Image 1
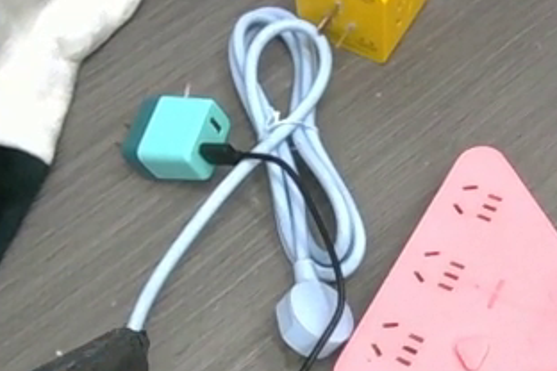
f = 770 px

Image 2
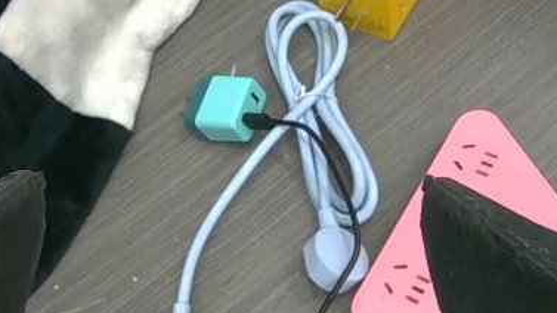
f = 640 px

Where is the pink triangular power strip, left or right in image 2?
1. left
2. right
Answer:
2
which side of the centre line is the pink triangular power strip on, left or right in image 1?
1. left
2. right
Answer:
2
